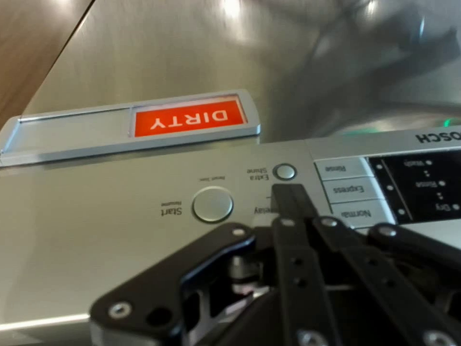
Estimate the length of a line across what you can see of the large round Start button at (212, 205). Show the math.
Real span ~ 2.2 cm
Opposite edges: (191, 205), (233, 205)
Span in the image = 233 - 191 = 42 px
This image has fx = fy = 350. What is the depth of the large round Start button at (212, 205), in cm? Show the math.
Distance from the camera = focal length * real span / span in the image = 350 * 2.2 / 42 = 18.3 cm
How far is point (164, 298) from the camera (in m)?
0.090
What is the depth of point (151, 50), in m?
0.384
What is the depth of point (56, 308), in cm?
15.5
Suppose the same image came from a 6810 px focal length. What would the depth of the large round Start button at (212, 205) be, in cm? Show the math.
Distance from the camera = focal length * real span / span in the image = 6810 * 2.2 / 42 = 356.7 cm
